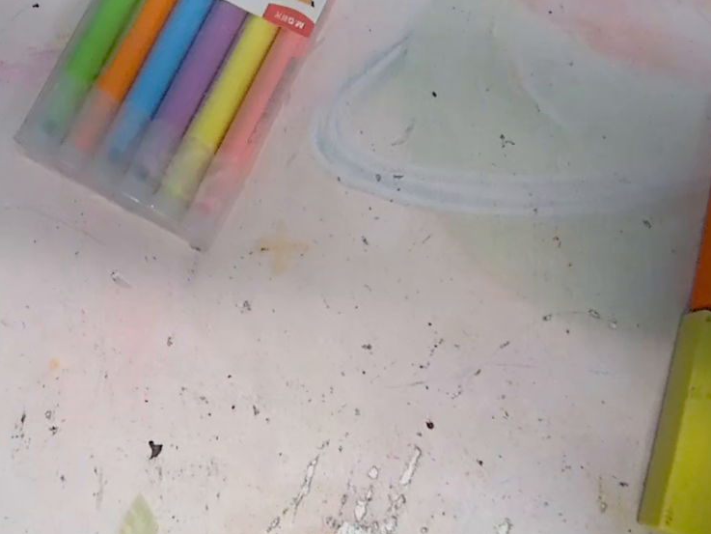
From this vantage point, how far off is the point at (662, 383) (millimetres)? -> 328 mm
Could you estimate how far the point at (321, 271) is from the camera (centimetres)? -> 30.2 cm
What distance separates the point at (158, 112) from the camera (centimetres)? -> 28.9 cm
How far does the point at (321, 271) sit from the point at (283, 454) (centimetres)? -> 7.8 cm
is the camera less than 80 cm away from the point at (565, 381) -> Yes
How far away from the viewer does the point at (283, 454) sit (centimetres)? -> 28.2 cm
